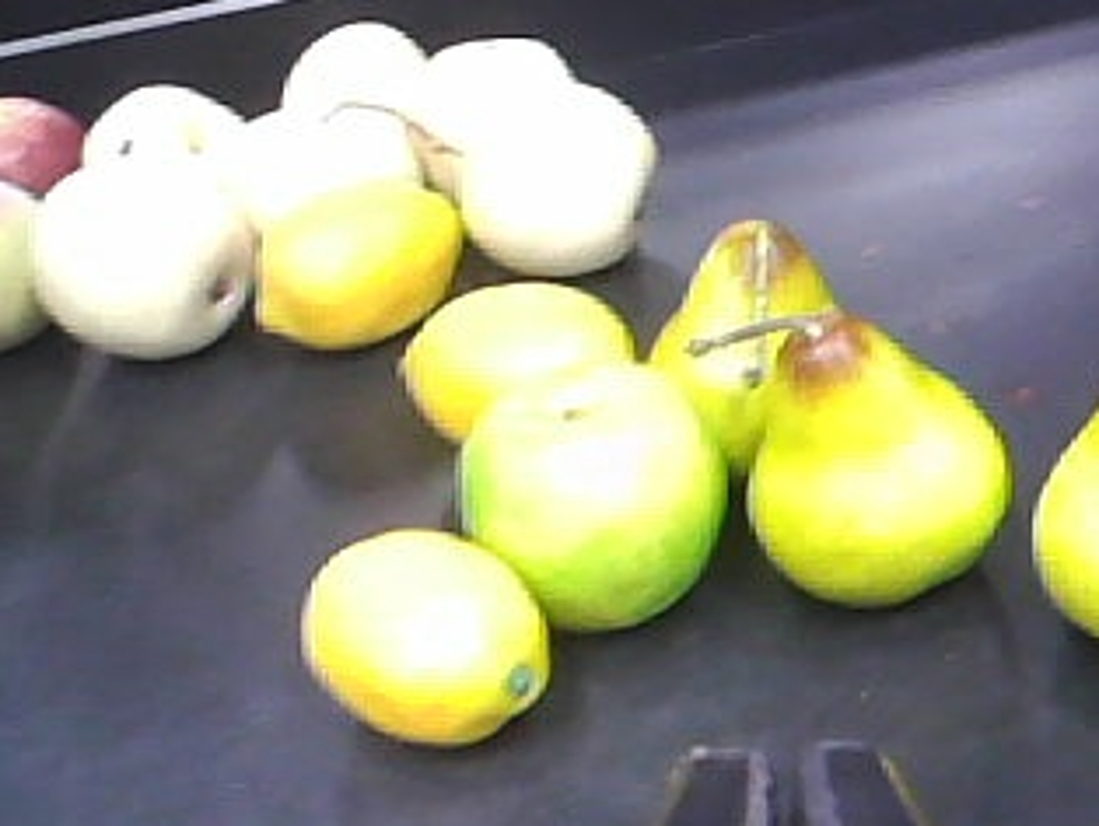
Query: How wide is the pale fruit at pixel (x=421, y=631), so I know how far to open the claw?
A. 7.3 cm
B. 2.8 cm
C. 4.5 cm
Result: A
